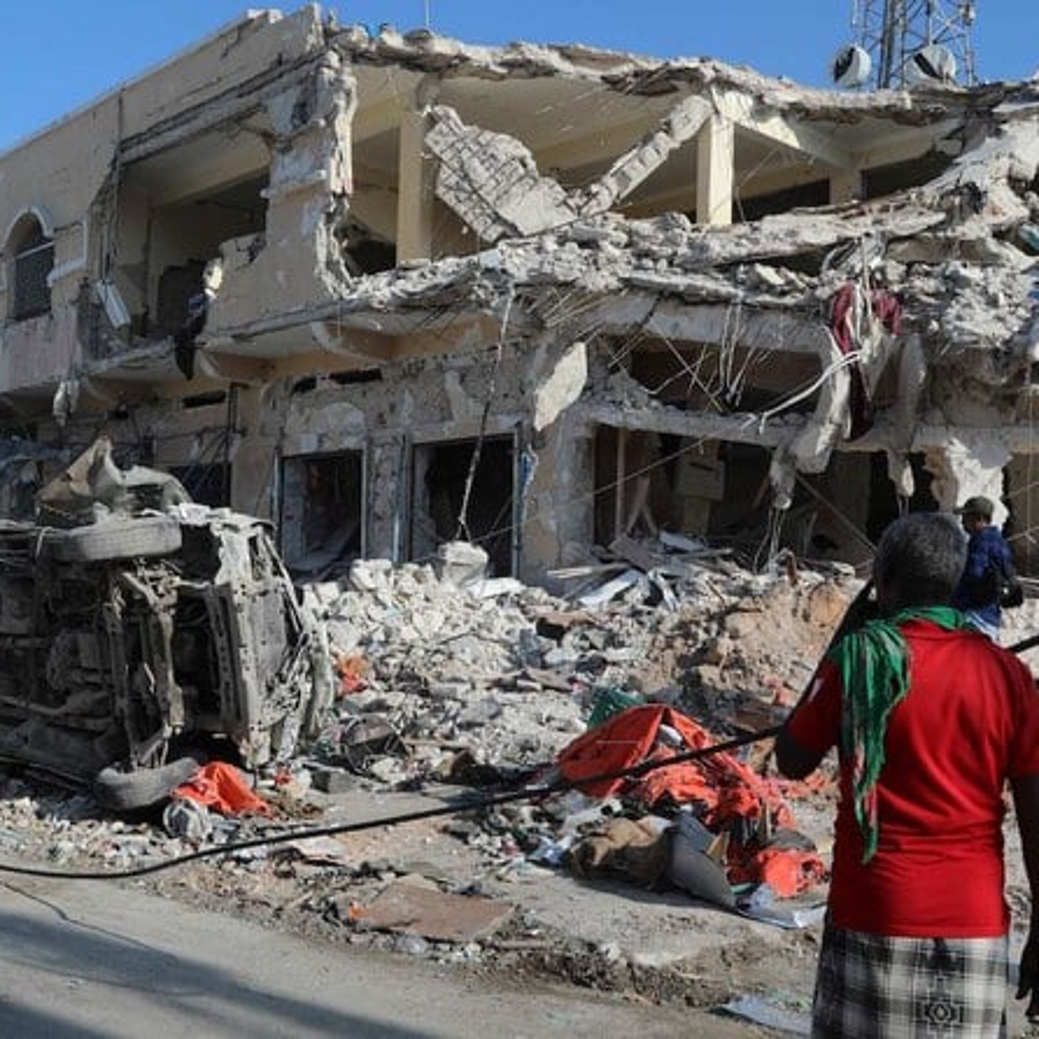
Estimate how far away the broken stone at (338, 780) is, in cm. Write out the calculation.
Edges: (312, 780), (359, 782)
Actual size ≈ 29.2 cm
Apparent size = sqrt((359 - 312)^2 + (782 - 780)^2) = 47 px
Focal length ≈ 1260 px
Distance = focal length * actual size / apparent size = 1260 * 29.2 / 47 = 782.8 cm
